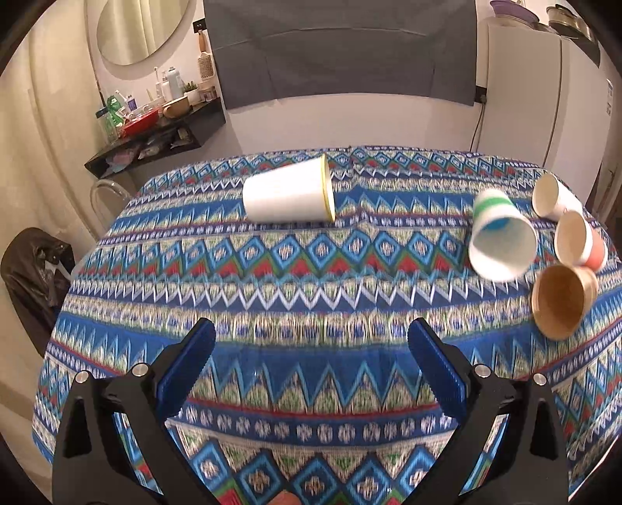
ok so the spot at (352, 401) and the spot at (114, 302), which one is further away from the camera in this shot
spot at (114, 302)

Depth check: is the spot at (221, 180) in front of the spot at (151, 420) from the camera's point of view? True or false?
False.

Which one is less deep in the scene, the spot at (423, 432) or the spot at (431, 180)?
spot at (423, 432)

I'm wondering how far the spot at (358, 428) is from the spot at (151, 420). Measure in cm. Roughly is fine. Digits only.
14

Camera-to-spot at (358, 428) range (cm)? Roughly is fine. Digits only.
13

what's the real distance the spot at (221, 180) to the spot at (423, 432)
Measure in cm. Roughly is fine. Digits only.
42

How much distance lies between the spot at (114, 302) and the spot at (431, 180), point to point (cm)? Roughly is fine. Digits only.
46

